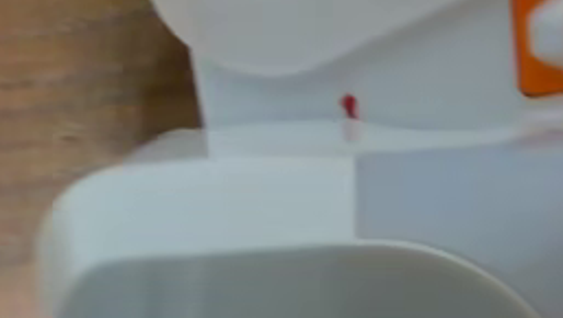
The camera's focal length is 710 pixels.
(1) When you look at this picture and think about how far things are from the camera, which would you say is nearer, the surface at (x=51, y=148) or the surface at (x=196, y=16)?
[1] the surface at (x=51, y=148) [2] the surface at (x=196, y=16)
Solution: 2
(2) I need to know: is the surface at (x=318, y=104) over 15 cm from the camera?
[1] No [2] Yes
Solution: 1
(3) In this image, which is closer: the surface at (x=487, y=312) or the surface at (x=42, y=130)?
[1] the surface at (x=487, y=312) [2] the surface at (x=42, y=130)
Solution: 1
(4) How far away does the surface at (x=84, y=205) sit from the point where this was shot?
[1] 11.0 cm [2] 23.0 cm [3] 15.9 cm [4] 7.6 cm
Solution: 4
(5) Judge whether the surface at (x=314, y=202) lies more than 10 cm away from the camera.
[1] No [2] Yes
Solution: 1
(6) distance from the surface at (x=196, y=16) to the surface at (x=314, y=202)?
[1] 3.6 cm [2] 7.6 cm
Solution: 1
